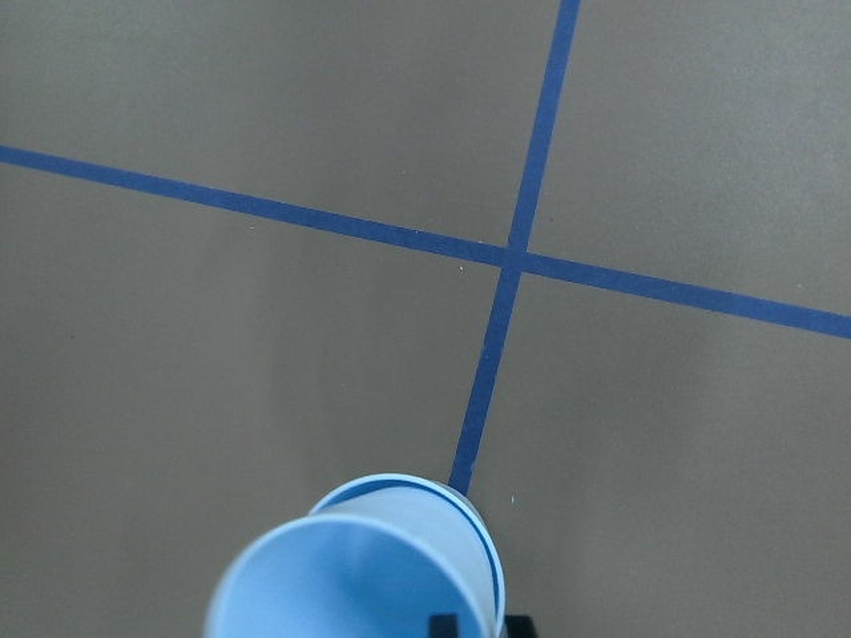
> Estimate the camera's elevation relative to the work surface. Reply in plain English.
The camera is at 29.9 cm.
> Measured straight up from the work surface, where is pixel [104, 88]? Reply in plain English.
Its height is 0.0 cm.
